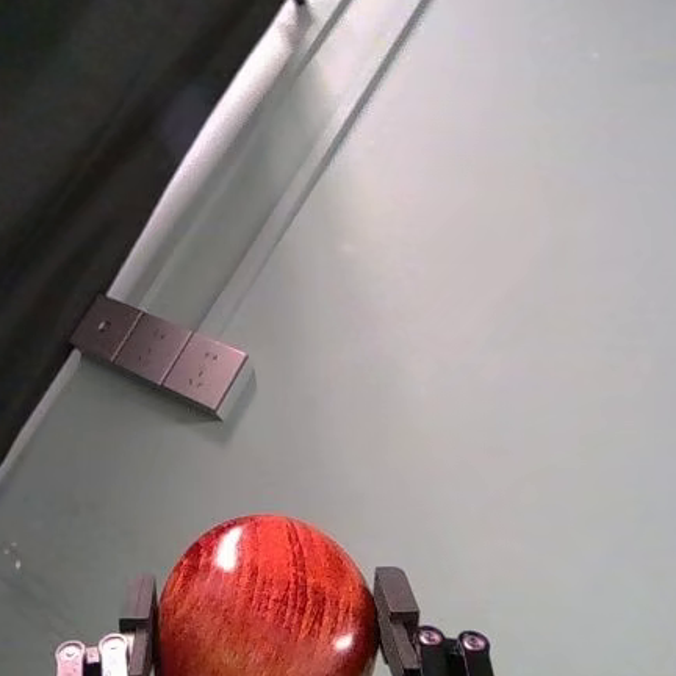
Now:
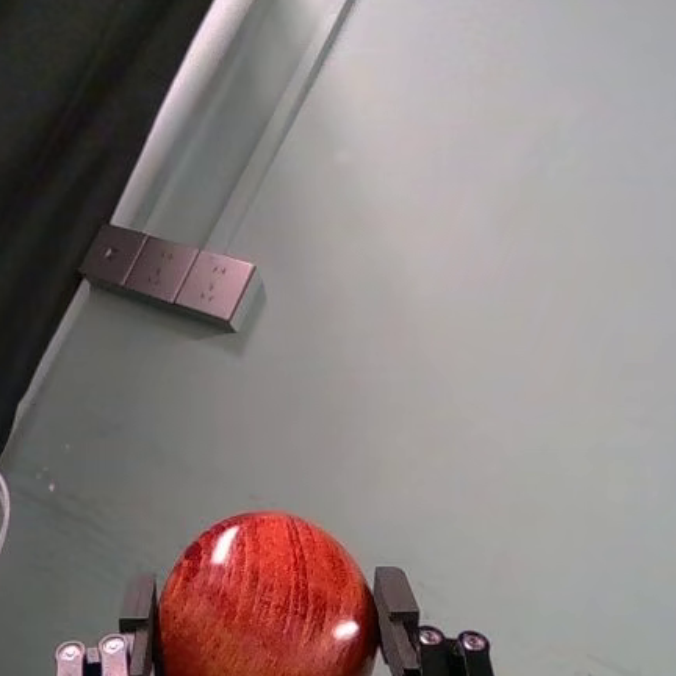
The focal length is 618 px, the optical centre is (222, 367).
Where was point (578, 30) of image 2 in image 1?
[592, 146]
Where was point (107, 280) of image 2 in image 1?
[97, 354]
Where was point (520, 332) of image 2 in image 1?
[515, 454]
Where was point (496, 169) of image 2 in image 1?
[501, 279]
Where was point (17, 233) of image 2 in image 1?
[10, 301]
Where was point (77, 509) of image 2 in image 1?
[41, 592]
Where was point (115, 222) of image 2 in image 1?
[111, 295]
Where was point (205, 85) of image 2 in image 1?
[216, 163]
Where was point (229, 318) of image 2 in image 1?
[216, 407]
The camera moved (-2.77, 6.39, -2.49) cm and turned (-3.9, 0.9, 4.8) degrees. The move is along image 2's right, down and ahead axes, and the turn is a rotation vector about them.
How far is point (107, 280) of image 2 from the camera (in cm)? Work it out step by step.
Same point in image 1: (97, 354)
Lens distortion: small
Without the rotation = (97, 354) rotated by (3.9, -0.9, -4.8) degrees = (84, 323)
Disparity in y = 323 - 280 = 43 px
Pixels from centre = 323 - 367 = -44 px
Depth = (focal length · move down - pixels from centre · move ahead) / disparity = (618 · 6.39 - (-44) · (-2.49)) / 43 = (3949.02 - 109.56) / 43 = 3839.46 / 43 = 89.3 cm
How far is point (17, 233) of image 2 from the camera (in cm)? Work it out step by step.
Same point in image 1: (10, 301)
Lens distortion: small
Without the rotation = (10, 301) rotated by (3.9, -0.9, -4.8) degrees = (-9, 276)
Disparity in y = 276 - 233 = 43 px
Pixels from centre = 276 - 367 = -91 px
Depth = (focal length · move down - pixels from centre · move ahead) / disparity = (618 · 6.39 - (-91) · (-2.49)) / 43 = (3949.02 - 226.59) / 43 = 3722.43 / 43 = 86.6 cm
